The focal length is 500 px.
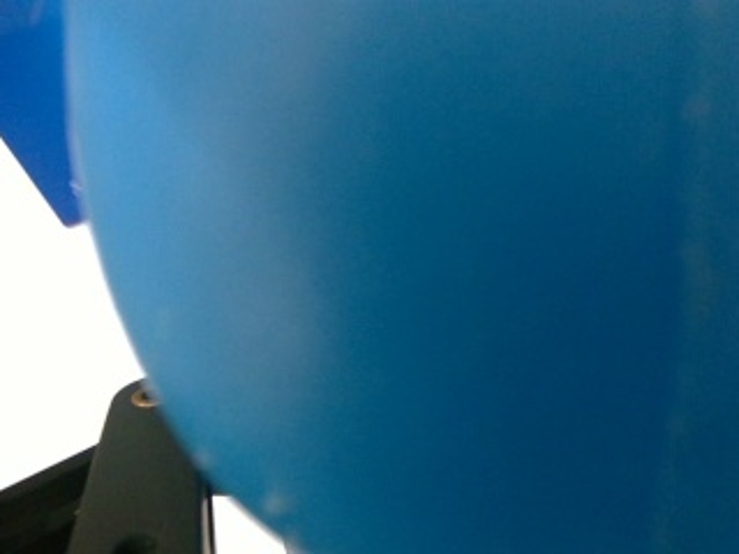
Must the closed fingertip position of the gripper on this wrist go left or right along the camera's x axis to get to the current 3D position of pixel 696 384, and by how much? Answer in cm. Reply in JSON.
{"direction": "right", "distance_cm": 2.1}

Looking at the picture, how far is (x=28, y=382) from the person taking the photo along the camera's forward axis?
0.301 meters

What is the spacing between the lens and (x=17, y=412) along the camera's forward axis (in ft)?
0.945

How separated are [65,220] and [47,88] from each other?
10.3 cm

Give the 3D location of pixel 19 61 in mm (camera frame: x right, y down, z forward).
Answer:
(-213, -132, 299)

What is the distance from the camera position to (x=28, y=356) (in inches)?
12.29

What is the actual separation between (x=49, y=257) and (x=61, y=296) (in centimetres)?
4.4

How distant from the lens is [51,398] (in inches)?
11.52

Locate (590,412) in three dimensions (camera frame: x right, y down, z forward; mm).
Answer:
(19, 11, 43)

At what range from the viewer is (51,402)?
0.955 feet

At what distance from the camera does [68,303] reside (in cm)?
33.8

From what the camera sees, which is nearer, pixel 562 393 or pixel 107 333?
pixel 562 393

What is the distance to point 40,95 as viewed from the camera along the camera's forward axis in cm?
31.8

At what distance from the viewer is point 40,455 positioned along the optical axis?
0.888 feet

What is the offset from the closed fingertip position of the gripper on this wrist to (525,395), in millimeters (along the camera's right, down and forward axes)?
(7, 4, -70)

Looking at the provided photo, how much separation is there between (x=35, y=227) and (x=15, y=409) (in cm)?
16.3

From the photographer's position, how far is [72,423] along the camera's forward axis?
282mm

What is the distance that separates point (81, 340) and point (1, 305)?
76mm

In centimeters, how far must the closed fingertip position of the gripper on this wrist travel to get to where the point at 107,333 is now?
27.4

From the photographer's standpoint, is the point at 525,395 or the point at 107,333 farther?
the point at 107,333

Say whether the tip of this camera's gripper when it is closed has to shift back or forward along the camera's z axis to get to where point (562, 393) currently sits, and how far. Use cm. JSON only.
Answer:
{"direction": "back", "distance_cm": 7.0}

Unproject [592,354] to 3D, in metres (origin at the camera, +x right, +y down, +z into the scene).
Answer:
(0.019, 0.007, 0.043)

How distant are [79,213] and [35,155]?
5.5 centimetres
